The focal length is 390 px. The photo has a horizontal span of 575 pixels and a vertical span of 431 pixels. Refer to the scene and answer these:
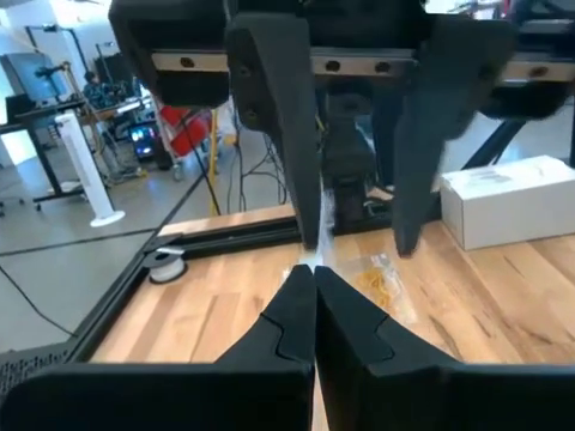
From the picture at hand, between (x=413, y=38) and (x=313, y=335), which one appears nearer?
(x=313, y=335)

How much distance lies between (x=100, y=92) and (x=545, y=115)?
472.5 centimetres

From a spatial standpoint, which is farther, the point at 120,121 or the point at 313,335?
the point at 120,121

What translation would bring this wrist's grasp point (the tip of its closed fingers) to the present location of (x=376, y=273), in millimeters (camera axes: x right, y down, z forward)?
(114, 60, 424)

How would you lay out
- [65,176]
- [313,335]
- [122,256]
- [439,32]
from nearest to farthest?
[313,335] < [439,32] < [122,256] < [65,176]

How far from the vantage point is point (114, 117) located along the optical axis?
4.334 metres

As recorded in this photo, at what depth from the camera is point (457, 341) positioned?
0.394 meters

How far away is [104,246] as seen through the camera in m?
2.892

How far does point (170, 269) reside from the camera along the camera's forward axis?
2.062ft

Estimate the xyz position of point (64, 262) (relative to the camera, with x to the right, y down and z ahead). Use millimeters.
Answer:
(-1615, 342, 2751)

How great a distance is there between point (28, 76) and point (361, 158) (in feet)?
13.981

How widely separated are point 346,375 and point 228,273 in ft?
1.831

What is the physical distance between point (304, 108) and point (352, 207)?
1.718 ft

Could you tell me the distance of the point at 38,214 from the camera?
408.5cm

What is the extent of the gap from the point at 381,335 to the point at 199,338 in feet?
1.482

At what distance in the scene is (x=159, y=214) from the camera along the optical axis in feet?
10.868

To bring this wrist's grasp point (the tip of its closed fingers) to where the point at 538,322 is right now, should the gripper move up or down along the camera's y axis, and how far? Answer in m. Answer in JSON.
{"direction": "down", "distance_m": 0.089}

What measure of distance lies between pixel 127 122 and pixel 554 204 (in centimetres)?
468.6

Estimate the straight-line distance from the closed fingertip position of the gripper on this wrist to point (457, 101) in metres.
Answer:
0.082

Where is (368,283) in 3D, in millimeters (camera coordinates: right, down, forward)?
(107, 90, 517)

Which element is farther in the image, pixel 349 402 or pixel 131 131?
pixel 131 131

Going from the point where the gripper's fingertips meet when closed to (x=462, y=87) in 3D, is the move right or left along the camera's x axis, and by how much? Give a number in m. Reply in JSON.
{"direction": "right", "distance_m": 0.053}

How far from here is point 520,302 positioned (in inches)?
16.81

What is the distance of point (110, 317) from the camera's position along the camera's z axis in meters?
0.548

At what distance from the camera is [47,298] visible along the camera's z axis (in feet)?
7.553

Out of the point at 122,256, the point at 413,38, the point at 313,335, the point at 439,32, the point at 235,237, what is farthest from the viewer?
the point at 122,256

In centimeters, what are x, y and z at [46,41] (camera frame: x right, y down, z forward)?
(-282.7, -204.0, 446.2)
